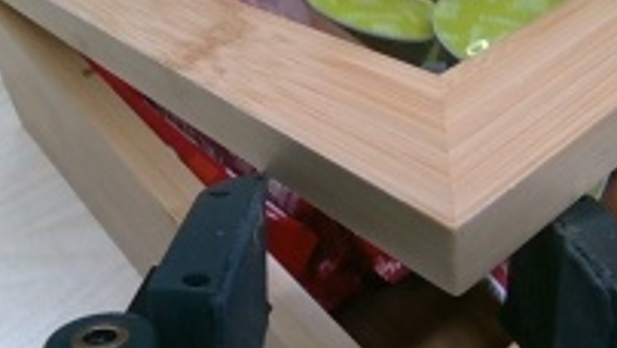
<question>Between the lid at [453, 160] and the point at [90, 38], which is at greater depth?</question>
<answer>The point at [90, 38]</answer>
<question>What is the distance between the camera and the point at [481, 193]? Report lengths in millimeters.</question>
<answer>Around 79 millimeters</answer>
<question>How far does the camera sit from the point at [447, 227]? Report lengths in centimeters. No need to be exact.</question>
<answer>Around 8 centimeters</answer>
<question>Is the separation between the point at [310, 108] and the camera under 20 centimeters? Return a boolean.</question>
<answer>True</answer>
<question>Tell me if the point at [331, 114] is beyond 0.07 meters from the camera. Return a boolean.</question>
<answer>True</answer>
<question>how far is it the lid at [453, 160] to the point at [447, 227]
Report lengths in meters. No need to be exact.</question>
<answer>Around 0.01 meters</answer>
